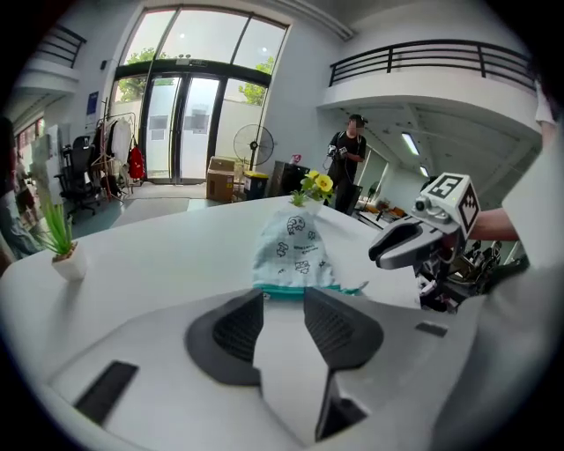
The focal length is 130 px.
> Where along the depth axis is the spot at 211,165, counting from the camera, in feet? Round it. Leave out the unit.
7
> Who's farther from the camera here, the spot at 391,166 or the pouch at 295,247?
spot at 391,166
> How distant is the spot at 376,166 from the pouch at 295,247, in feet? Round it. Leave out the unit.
19
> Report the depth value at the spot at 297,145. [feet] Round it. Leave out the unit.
9
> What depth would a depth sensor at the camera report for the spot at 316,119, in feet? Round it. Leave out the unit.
9
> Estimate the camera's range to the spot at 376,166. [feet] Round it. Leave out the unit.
14
